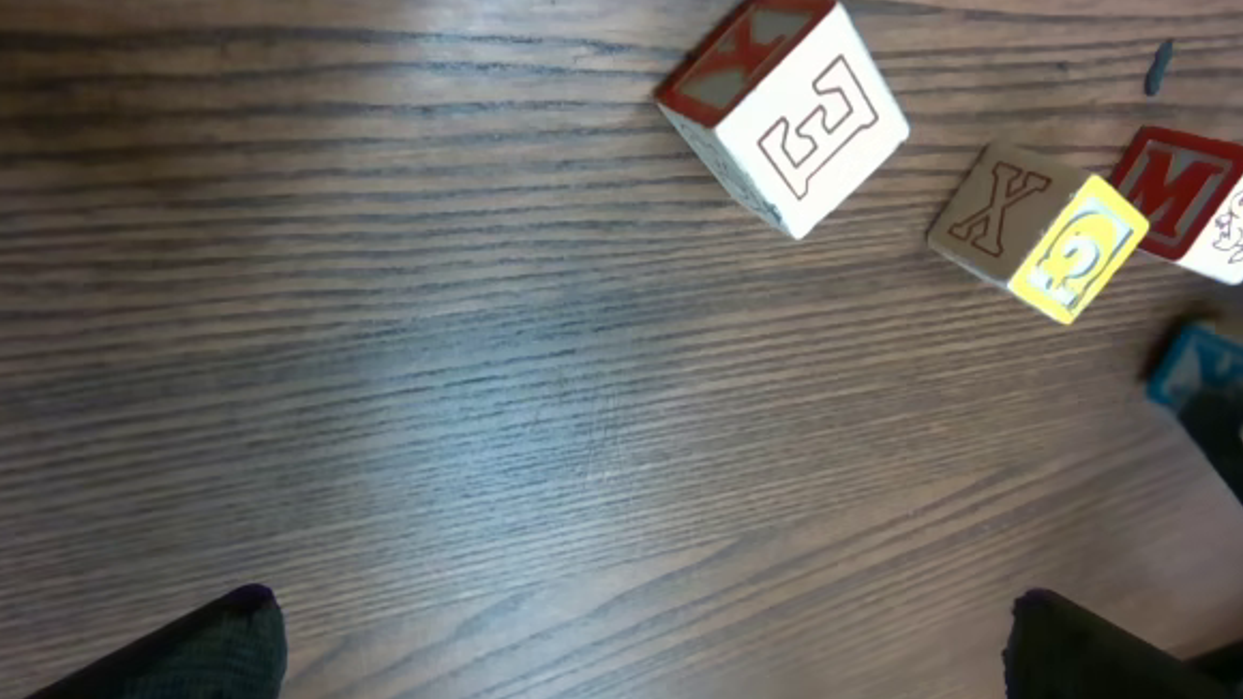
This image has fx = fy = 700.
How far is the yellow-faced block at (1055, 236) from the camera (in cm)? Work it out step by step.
True size ≈ 4.1 cm
Edge pixels: (965, 182), (1114, 271)
Size in the image = sqrt((1114 - 965)^2 + (271 - 182)^2) = 174 px
Distance = focal length * true size / size in the image = 700 * 4.1 / 174 = 16.5 cm
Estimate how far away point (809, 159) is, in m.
0.125
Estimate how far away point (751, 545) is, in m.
0.224
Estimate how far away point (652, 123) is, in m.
0.144
